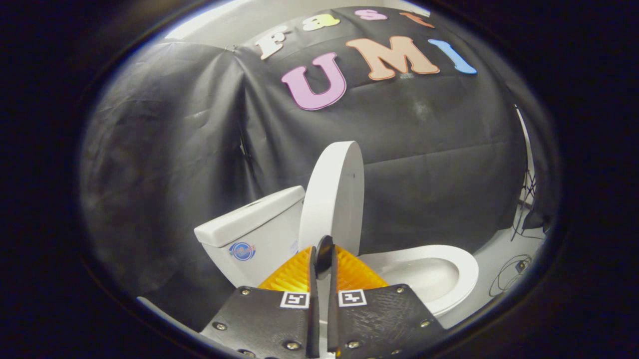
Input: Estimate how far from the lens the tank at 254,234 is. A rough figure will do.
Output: 28 centimeters.
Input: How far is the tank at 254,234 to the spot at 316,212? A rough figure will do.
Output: 20 centimeters.
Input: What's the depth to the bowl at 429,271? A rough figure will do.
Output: 33 centimeters.
